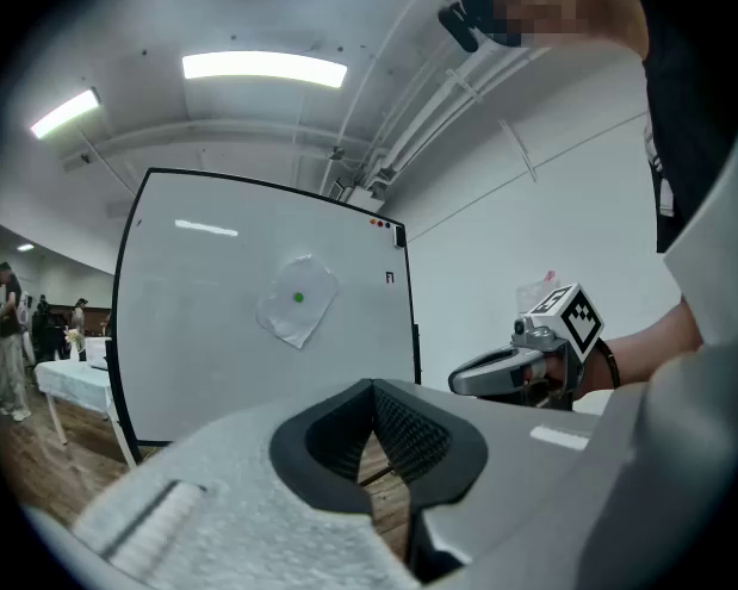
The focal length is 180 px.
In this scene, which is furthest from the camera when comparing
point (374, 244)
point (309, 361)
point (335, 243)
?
point (374, 244)

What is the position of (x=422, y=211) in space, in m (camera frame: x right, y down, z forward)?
(0.714, -1.117, 2.213)

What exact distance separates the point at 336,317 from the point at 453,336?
147.5 cm

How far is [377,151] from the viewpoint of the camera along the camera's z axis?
1.935 m

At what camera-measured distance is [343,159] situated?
7.437 ft

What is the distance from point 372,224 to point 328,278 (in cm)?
39.8

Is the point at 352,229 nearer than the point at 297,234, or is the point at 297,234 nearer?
the point at 297,234

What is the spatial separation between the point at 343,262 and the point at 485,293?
1.386 m

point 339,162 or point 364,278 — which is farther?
point 339,162

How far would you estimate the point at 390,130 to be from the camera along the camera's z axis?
1738 millimetres

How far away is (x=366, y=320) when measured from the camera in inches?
30.67

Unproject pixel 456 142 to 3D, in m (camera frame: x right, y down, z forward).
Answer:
(1.089, -1.926, 1.712)

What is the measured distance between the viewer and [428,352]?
1977mm

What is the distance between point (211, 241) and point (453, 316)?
76.09 inches

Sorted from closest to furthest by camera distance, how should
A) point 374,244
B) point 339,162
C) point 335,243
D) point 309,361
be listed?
point 309,361
point 335,243
point 374,244
point 339,162

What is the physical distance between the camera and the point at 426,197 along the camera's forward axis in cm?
216.1

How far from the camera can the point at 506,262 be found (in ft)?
4.345

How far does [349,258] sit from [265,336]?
0.460m

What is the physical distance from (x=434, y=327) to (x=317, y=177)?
9.625ft

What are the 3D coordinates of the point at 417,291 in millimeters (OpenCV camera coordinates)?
(613, -45, 2207)

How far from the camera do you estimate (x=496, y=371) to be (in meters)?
0.155

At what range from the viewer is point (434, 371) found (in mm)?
1878

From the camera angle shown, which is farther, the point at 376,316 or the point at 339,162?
the point at 339,162
